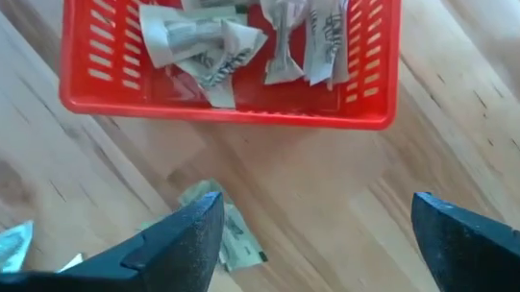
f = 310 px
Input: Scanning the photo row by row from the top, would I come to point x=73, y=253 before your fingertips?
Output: no
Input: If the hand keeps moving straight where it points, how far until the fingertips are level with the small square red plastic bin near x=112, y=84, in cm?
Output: 6.9 centimetres
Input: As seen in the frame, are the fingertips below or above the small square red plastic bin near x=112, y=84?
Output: below
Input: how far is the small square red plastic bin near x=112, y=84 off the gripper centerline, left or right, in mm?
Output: 106 millimetres left
